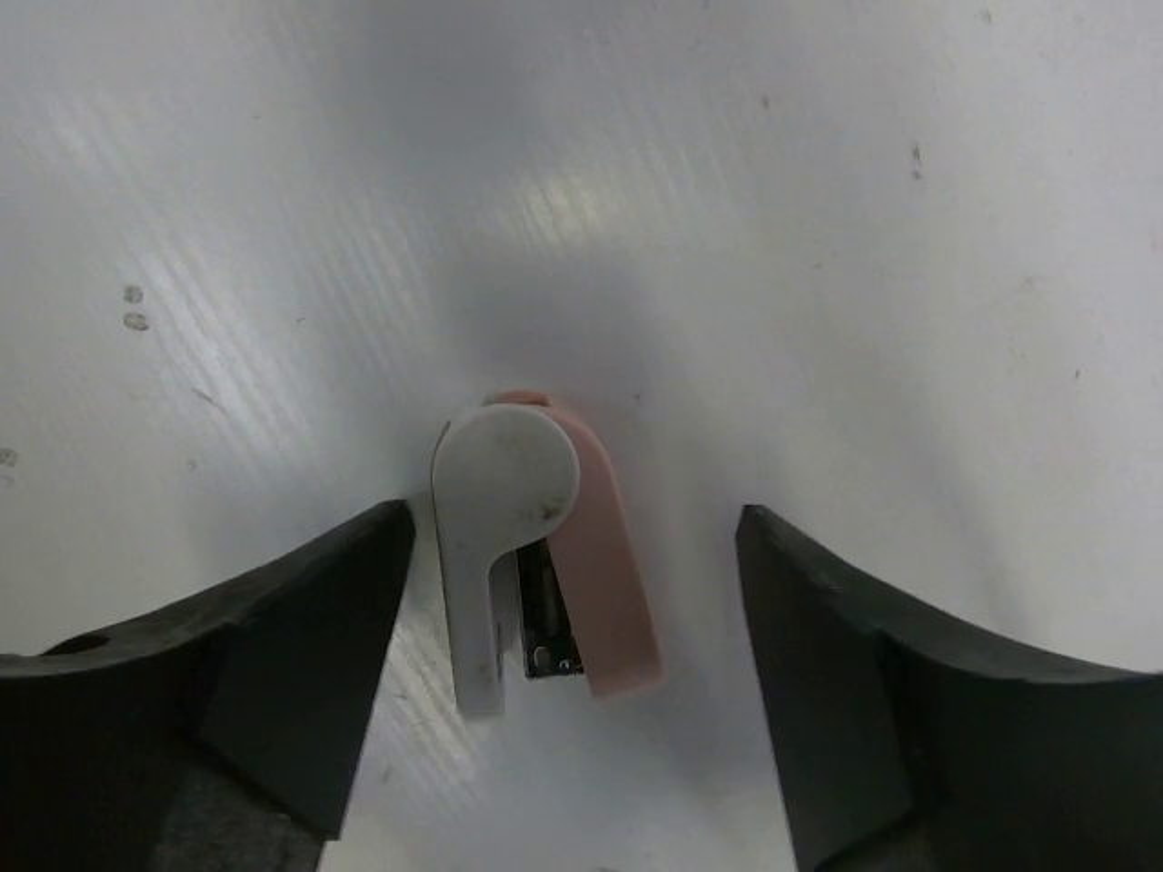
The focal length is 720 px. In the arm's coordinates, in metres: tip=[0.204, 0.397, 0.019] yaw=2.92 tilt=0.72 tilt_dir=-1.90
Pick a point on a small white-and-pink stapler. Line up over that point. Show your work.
Small white-and-pink stapler: pixel (538, 569)
Spot straight below the gripper: (569, 522)
Error right in the picture ≈ -0.007 m
Error up in the picture ≈ -0.003 m
Picture right, in the arm's axes = (cos(yaw), sin(yaw)) = (cos(2.92), sin(2.92)) = (-0.976, 0.220)
Picture up, in the arm's axes = (-sin(yaw), cos(yaw)) = (-0.220, -0.976)
Move = error right × picture right + error up × picture up = -0.007 × (-0.976, 0.220) + (-0.003) × (-0.220, -0.976) = (0.007, 0.001) m
Goal = tip + move = (0.204, 0.397) + (0.007, 0.001) = (0.211, 0.398) m
Distance to move = √(0.007² + 0.001²) = 0.007 m
Lined up already (within 0.02 m)? 0.007 < 0.02, so yes
